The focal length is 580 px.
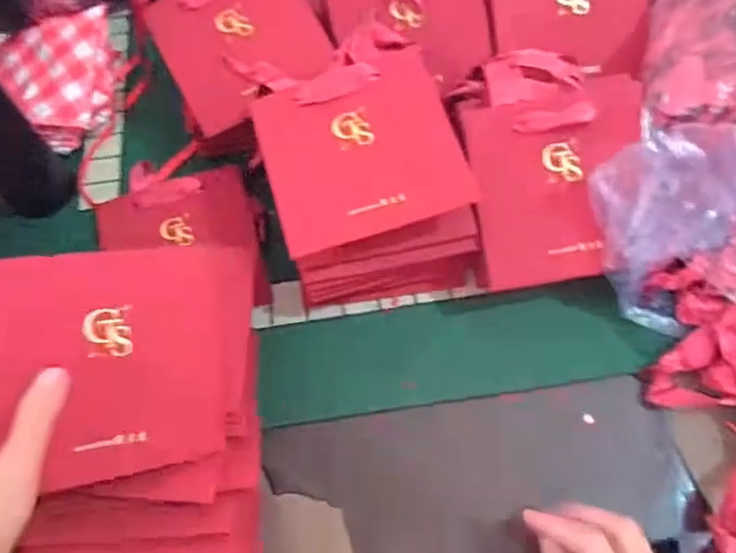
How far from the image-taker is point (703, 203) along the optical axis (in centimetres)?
43.1

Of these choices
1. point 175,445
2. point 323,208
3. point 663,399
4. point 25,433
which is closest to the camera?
point 25,433

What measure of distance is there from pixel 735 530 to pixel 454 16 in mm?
450

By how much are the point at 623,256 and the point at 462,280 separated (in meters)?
0.13

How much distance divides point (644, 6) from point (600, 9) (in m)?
0.04

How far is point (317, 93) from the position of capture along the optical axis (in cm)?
44.3

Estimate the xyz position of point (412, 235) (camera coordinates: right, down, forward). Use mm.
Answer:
(34, -35, 469)

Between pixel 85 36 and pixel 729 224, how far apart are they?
0.60 metres

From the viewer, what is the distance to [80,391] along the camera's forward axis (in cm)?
34.5

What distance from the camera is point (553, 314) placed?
0.50 meters

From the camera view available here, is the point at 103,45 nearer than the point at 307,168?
No

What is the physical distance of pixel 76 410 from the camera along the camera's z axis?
0.34 meters

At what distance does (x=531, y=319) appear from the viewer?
0.50 metres

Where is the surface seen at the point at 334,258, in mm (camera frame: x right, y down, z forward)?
(-28, -16, 454)

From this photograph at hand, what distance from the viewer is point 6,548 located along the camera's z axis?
1.016 ft

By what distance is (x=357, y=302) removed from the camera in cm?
50.1

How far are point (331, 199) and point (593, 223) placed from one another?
0.20 m

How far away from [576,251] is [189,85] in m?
0.35

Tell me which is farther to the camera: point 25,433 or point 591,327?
point 591,327

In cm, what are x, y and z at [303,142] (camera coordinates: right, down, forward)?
(-5.0, -10.3, 43.2)

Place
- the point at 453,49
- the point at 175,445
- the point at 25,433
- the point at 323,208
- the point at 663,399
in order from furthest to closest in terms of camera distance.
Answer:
the point at 453,49 > the point at 663,399 > the point at 323,208 > the point at 175,445 > the point at 25,433

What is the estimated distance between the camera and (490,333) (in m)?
0.51

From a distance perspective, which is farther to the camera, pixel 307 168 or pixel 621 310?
pixel 621 310
